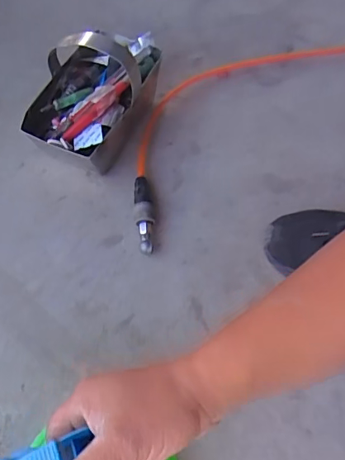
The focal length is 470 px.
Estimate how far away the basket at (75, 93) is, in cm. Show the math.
Edges: (149, 32), (93, 171)
Actual size: about 21.0 cm
Size in pixels = sqrt((149 - 93)^2 + (171 - 32)^2) = 150 px
Distance = focal length * actual size / size in pixels = 470 * 21.0 / 150 = 65.8 cm
